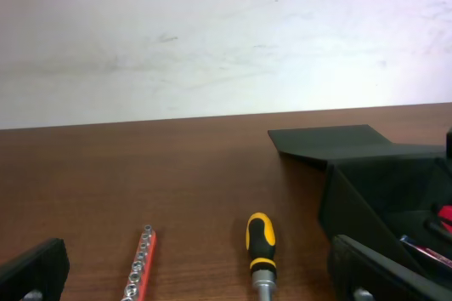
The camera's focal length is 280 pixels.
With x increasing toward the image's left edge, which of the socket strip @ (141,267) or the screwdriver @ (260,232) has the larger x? the socket strip
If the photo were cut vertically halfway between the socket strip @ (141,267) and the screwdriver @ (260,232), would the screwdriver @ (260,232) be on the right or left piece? right
